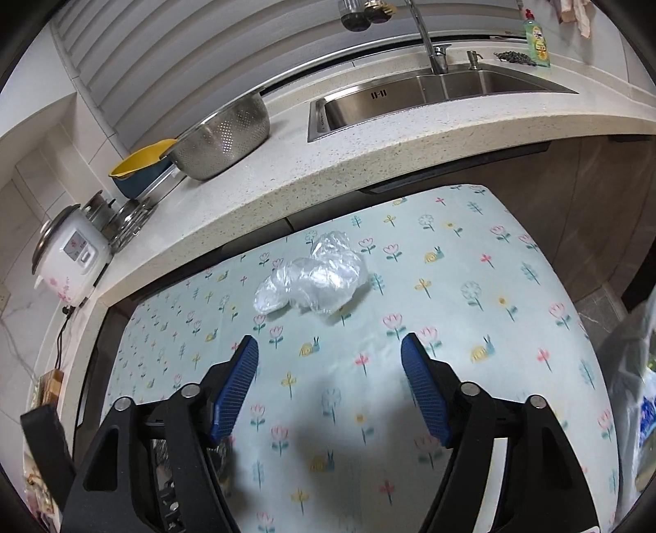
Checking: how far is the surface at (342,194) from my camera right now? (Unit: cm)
29.1 cm
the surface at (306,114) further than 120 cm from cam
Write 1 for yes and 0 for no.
0
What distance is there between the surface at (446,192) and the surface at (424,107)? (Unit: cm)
14.9 cm
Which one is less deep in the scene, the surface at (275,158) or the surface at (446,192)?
the surface at (446,192)
